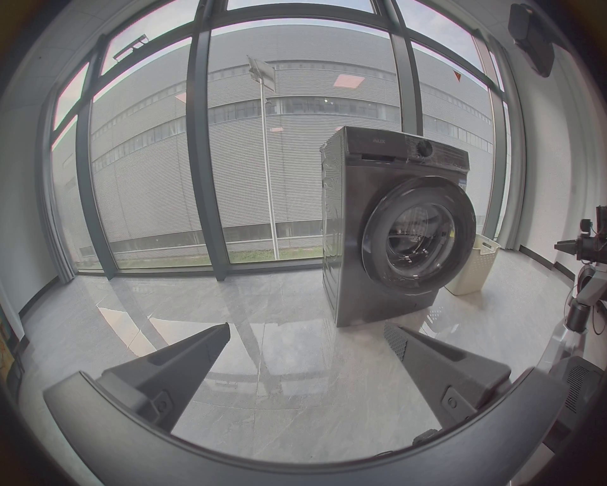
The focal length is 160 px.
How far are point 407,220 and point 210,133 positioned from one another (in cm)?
125.3

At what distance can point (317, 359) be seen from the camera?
589 millimetres

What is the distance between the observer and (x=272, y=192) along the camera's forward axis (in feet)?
3.55

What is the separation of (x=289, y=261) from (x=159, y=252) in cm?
115.6

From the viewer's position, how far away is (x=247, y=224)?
1154 mm

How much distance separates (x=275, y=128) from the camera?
920mm

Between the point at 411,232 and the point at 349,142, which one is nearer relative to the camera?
the point at 349,142

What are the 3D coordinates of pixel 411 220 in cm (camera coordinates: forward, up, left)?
(58.6, 9.1, -44.1)

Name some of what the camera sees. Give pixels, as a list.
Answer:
- tripod stand [584, 285]
- basket [471, 272]
- machine [395, 222]

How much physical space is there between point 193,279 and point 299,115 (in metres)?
1.42

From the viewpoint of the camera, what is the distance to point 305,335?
70.8 cm

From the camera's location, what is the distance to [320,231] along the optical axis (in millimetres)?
1217

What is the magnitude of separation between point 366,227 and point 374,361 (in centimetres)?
54.5

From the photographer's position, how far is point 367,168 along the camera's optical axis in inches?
17.77

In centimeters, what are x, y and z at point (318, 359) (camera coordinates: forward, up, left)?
(58.9, -48.0, -6.8)

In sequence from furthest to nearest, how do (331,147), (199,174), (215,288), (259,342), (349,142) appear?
(215,288) > (199,174) > (259,342) > (331,147) > (349,142)

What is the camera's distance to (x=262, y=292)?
1.02 meters

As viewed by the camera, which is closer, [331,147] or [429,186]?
[429,186]
